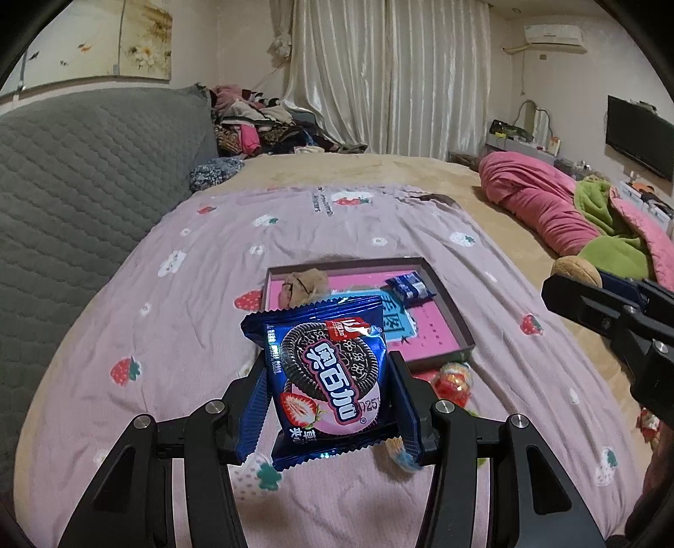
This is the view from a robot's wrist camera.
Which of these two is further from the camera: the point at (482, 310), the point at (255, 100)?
The point at (255, 100).

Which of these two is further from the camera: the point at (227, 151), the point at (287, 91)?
The point at (287, 91).

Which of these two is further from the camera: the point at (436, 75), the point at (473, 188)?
The point at (436, 75).

